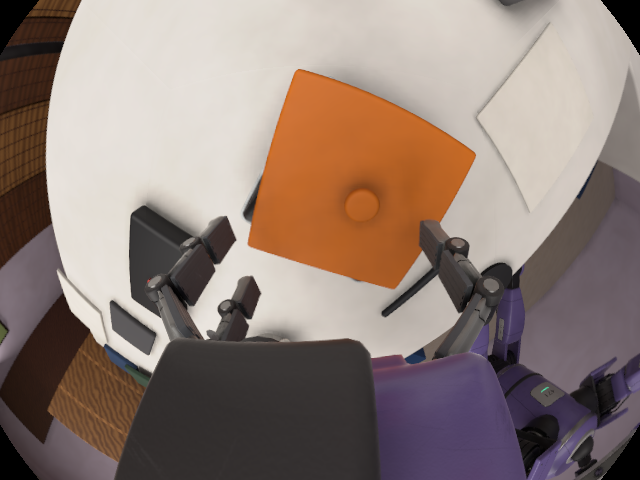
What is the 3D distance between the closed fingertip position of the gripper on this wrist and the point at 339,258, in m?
0.047

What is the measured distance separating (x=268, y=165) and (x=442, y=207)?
145 millimetres

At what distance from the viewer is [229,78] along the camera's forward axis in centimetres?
17.1

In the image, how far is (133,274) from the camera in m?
0.277

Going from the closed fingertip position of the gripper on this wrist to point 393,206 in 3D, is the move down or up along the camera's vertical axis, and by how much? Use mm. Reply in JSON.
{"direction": "up", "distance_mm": 31}

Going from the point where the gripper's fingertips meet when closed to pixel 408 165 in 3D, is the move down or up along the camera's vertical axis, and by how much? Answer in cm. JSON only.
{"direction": "up", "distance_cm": 6.0}

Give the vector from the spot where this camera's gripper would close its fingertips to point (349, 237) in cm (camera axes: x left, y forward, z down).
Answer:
(-1.8, 3.2, -0.7)

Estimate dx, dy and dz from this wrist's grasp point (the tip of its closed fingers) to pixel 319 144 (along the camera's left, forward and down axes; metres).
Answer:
(0.007, -0.007, -0.072)

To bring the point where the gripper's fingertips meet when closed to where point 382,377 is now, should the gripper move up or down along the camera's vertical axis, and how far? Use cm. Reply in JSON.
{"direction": "down", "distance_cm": 2.3}

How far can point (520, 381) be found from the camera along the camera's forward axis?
380 mm

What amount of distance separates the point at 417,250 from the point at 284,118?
15.7 cm

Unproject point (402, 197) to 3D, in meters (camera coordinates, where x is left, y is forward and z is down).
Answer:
(-0.065, 0.165, -0.033)

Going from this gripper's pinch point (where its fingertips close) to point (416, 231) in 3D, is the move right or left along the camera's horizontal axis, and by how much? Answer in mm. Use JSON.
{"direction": "right", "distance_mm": 77}

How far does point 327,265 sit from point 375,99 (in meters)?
0.144

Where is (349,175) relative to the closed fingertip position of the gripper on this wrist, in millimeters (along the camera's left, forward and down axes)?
(-15, 4, -52)

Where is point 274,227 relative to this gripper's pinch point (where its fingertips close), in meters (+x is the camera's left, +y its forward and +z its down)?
(0.044, 0.030, -0.015)

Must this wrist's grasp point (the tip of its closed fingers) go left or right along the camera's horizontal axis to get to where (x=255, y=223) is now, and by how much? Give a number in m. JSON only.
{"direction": "left", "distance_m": 0.061}

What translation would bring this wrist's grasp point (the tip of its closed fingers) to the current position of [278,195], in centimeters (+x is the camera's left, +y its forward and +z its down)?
(3.9, 1.5, -3.9)

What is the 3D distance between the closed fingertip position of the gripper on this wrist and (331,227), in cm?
3.1

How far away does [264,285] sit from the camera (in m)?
0.313
